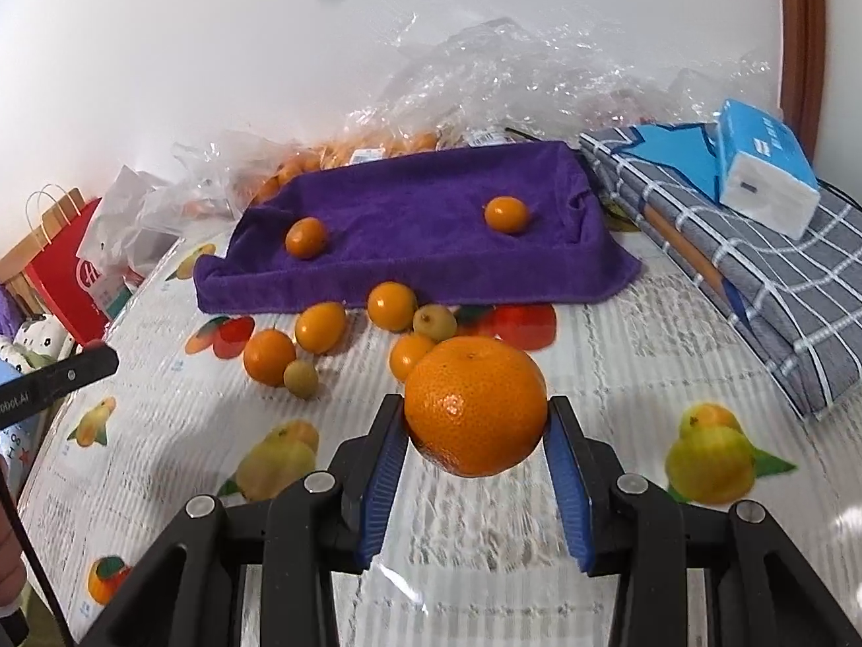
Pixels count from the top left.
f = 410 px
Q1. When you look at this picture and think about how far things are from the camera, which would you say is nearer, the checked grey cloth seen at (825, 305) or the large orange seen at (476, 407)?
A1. It's the large orange.

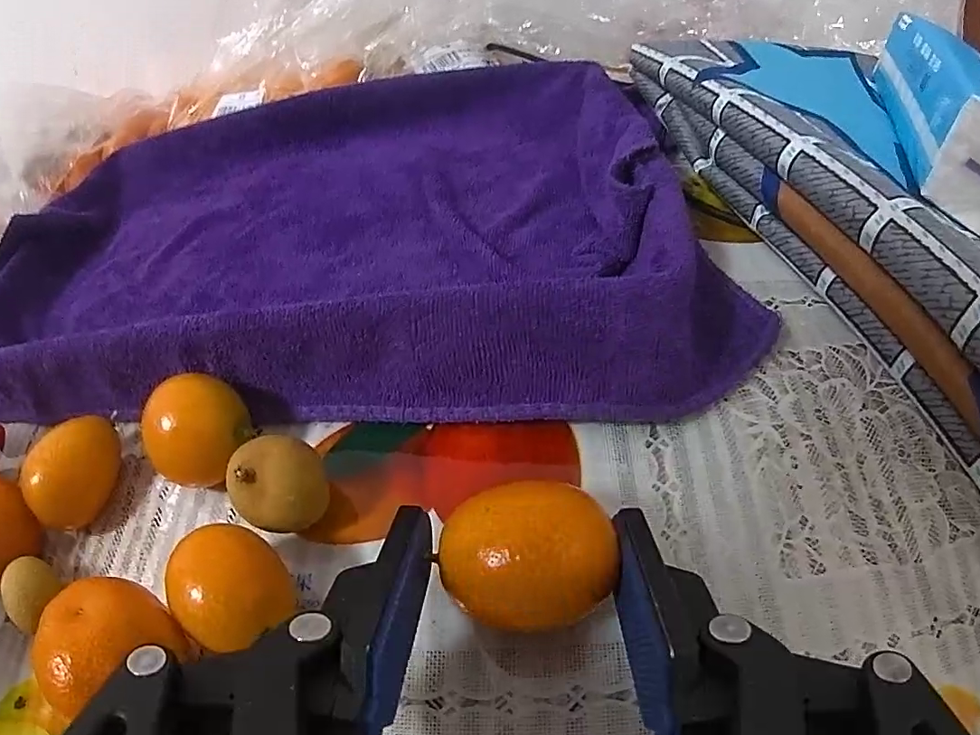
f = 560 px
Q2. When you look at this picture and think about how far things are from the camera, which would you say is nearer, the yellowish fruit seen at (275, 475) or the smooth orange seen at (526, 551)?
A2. It's the smooth orange.

